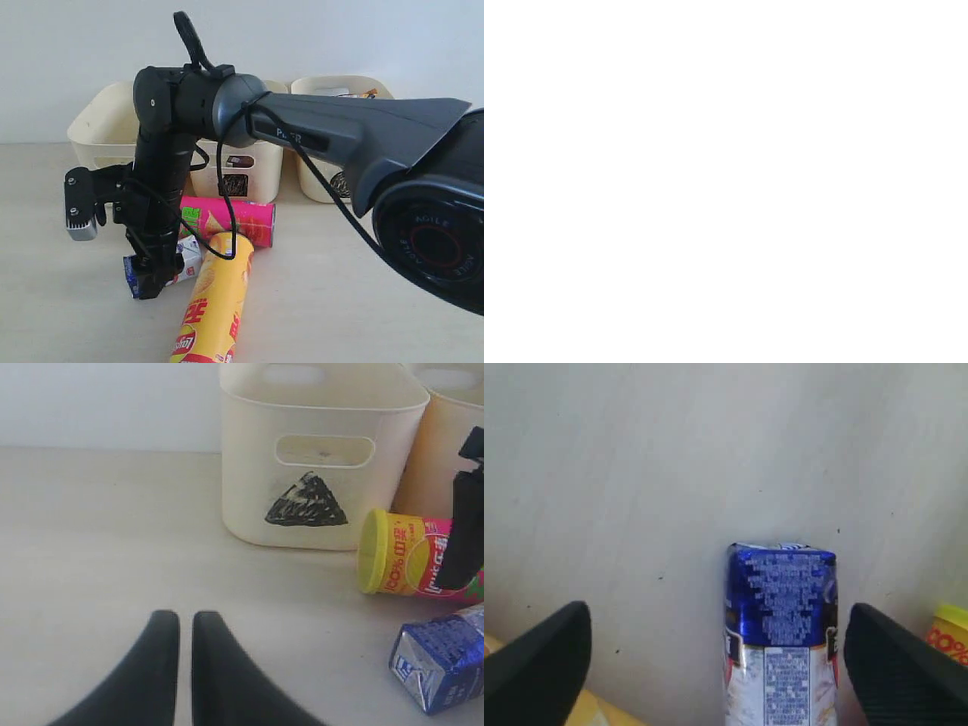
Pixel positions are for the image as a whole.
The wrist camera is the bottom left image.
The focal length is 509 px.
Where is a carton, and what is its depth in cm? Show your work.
Pixel: (465, 650)
Opposite edges: (453, 615), (478, 695)
Apparent span = √((478 - 453)² + (695 - 615)²) = 84 px
True span ≈ 5.2 cm
Distance = focal length · true span / apparent span = 509 · 5.2 / 84 = 31.5 cm
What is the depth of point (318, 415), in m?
0.404
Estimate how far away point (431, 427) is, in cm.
45.5
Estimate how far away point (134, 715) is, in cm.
7.1
